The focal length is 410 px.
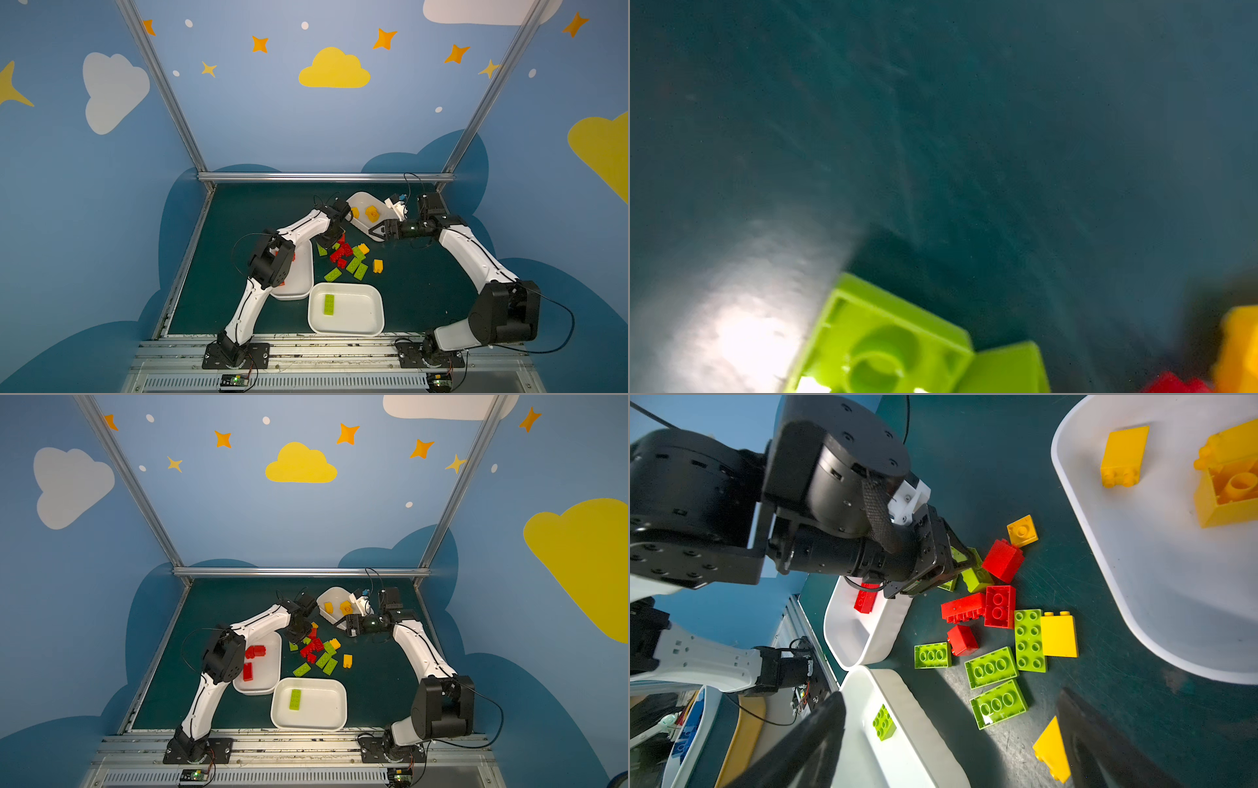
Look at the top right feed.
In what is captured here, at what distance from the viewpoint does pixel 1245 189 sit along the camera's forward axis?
0.096m

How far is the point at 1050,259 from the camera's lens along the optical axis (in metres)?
0.097

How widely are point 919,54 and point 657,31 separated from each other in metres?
0.045

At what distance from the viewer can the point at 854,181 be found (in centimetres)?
9.1

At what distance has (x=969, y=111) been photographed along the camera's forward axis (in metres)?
0.089

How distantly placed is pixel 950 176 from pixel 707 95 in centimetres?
4.7

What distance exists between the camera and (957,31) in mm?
86

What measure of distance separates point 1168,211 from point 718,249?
0.102m

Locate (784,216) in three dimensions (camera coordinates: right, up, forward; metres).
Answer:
(-0.032, -0.005, 0.092)

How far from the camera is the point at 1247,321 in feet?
0.302

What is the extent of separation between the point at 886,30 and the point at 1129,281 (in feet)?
0.255

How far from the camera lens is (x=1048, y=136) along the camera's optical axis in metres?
0.091

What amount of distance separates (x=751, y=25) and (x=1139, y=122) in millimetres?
79

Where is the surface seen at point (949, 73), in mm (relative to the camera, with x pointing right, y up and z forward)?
(2, 22, 87)

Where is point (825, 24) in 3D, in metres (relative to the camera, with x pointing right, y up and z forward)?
(-0.021, 0.029, 0.085)

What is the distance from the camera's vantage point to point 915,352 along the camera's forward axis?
0.087 m

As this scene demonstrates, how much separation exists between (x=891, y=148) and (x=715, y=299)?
4.9 centimetres

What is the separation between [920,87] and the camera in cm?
8.8
